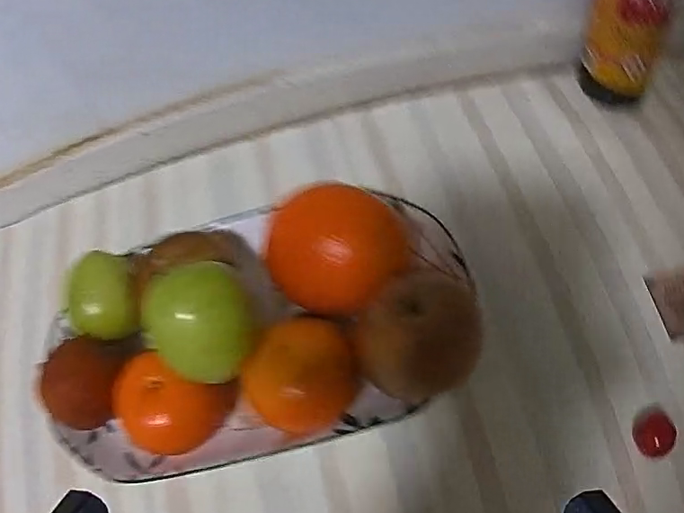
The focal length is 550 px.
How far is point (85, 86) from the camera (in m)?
0.34
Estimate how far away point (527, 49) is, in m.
0.39
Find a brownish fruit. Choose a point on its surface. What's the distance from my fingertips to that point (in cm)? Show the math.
Where the fingertips would meet: pixel (333, 477), depth ≈ 13.1 cm
Brownish fruit: pixel (421, 333), depth ≈ 24.3 cm
Forward = object depth - fingertip depth = 24.3 - 13.1 = 11.2 cm
Right of the fingertips ≈ 3.9 cm
Down from the fingertips ≈ -3.5 cm
Distance = √(forward² + right² + down²) = √(11.2² + 3.9² + (-3.5)²) = 12.4 cm
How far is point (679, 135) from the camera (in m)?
0.37
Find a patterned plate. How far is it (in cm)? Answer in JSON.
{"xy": [106, 451], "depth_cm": 30.7}
